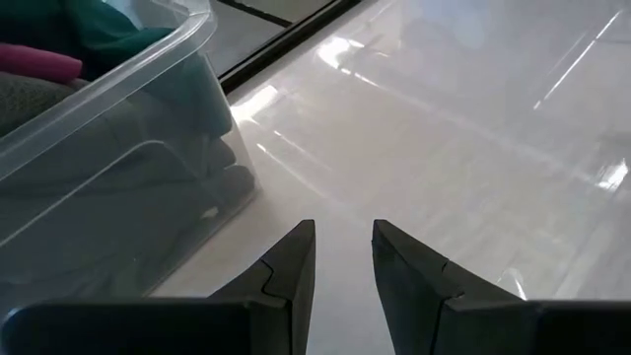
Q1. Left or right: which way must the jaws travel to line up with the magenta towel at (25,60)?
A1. Left

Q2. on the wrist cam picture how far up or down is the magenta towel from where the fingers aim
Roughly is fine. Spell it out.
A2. Six centimetres up

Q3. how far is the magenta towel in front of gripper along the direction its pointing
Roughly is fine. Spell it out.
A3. Seven centimetres

